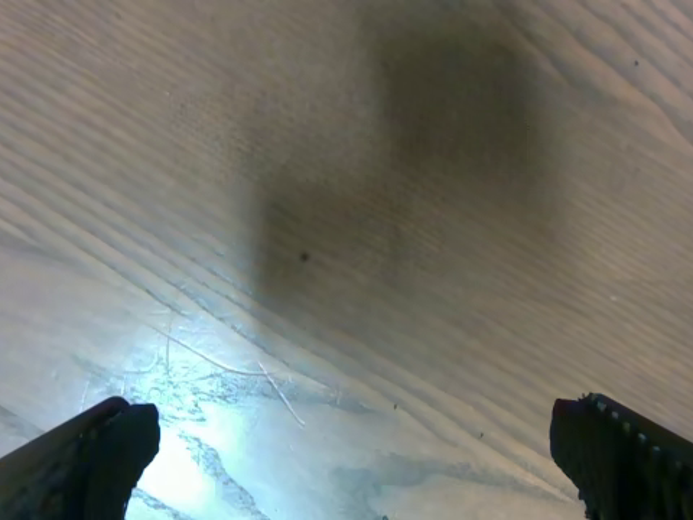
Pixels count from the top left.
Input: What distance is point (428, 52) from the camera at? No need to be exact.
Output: 21 centimetres.
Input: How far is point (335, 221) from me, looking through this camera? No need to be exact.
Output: 21 centimetres.
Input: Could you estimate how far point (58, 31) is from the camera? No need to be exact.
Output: 20 centimetres.
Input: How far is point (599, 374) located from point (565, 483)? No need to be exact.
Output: 5 centimetres.
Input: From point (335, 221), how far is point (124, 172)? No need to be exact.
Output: 9 centimetres.
